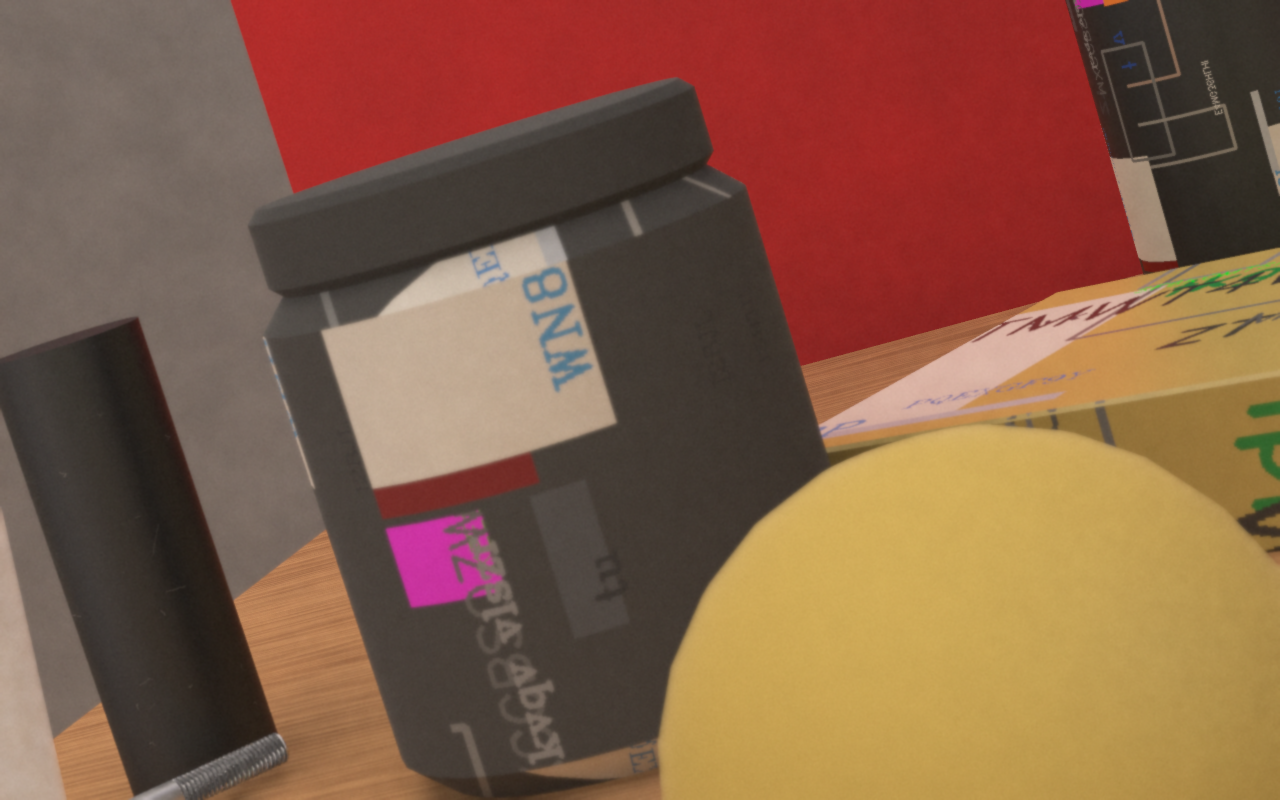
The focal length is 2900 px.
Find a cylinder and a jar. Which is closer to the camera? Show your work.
Cylinder: pixel (133, 551), depth ≈ 53.0 cm
Jar: pixel (536, 423), depth ≈ 44.1 cm
Depths: 44.1 < 53.0
Closer to the camera: jar
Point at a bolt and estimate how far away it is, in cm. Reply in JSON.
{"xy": [223, 772], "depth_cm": 52.0}
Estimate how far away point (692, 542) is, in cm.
44.8
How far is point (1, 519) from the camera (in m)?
0.28
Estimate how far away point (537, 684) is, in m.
0.45
